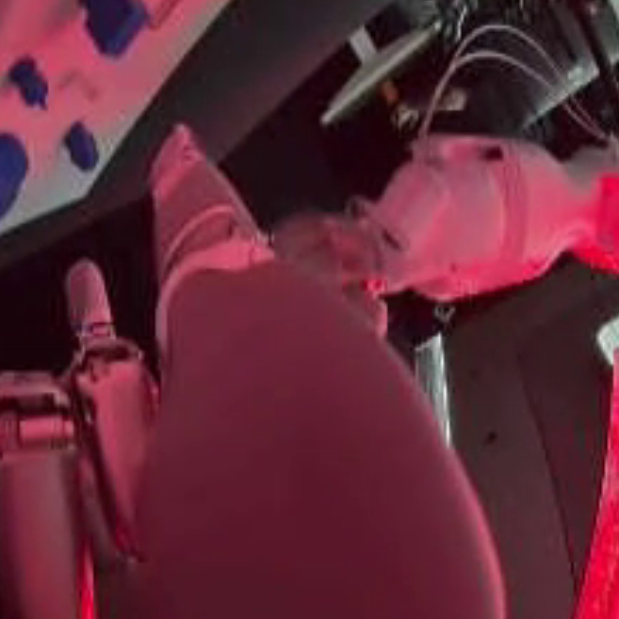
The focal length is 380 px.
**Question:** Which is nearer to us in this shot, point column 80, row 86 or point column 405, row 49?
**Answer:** point column 80, row 86

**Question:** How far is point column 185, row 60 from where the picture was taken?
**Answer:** 0.255 m

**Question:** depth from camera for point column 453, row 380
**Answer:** 2.668 m

